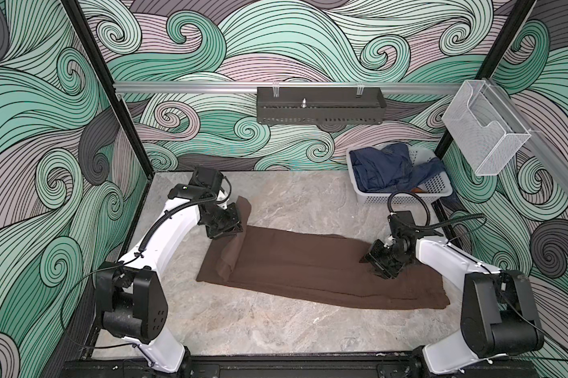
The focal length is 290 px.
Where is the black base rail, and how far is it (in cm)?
(107, 375), 75.7 cm
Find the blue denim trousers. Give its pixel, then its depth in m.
(387, 167), 1.149 m
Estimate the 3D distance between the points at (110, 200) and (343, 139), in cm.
89.3
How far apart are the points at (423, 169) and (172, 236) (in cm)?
102.0
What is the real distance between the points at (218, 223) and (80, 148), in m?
0.48
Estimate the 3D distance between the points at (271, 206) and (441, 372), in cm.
71.8
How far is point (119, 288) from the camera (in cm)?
49.7
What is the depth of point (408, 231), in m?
0.70
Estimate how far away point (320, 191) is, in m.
1.18
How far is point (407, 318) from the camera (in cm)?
85.8
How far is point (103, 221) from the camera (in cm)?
96.5
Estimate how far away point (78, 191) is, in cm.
84.4
